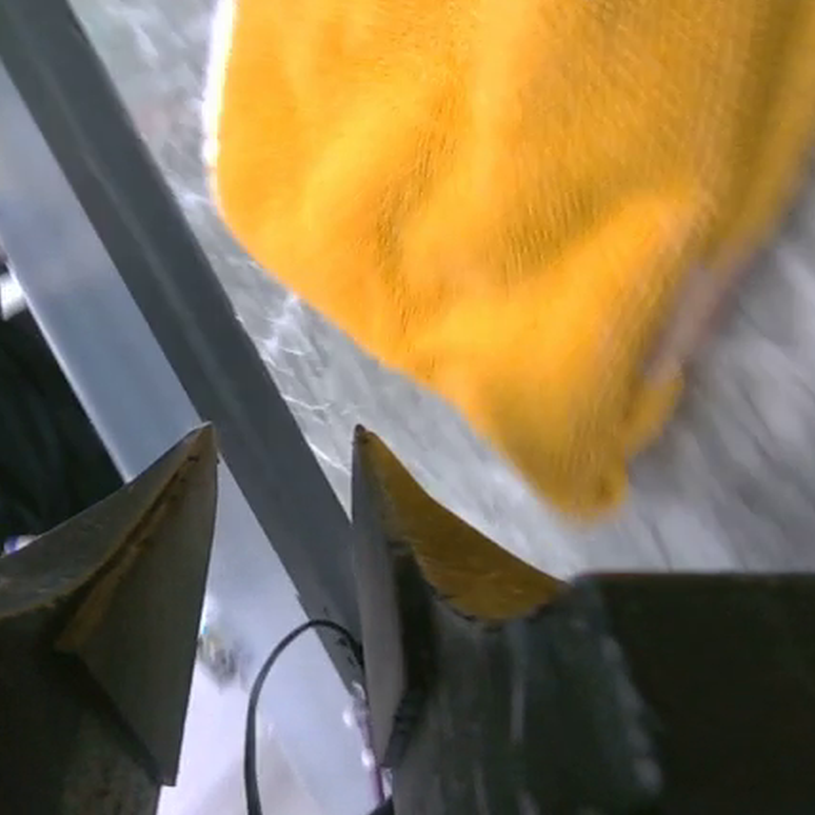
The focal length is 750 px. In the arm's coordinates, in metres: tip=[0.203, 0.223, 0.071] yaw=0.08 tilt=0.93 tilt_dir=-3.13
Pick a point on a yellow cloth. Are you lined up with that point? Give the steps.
Yellow cloth: at (511, 122)
Where the gripper would land if lowered vertically: (441, 353)
Error right in the picture: about 0.011 m
Error up in the picture: about 0.063 m
Picture right, in the arm's axes = (cos(yaw), sin(yaw)) = (cos(0.08), sin(0.08)) = (0.997, 0.080)
Picture up, in the arm's axes = (-sin(yaw), cos(yaw)) = (-0.080, 0.997)
Move = error right * picture right + error up * picture up = 0.011 * (0.997, 0.080) + 0.063 * (-0.080, 0.997) = (0.006, 0.064) m
Target = tip + move = (0.203, 0.223) + (0.006, 0.064) = (0.209, 0.287) m
Distance to move = sqrt(0.006^2 + 0.064^2) = 0.064 m
Lined up (within 0.02 m)? 0.064 >= 0.02, so no
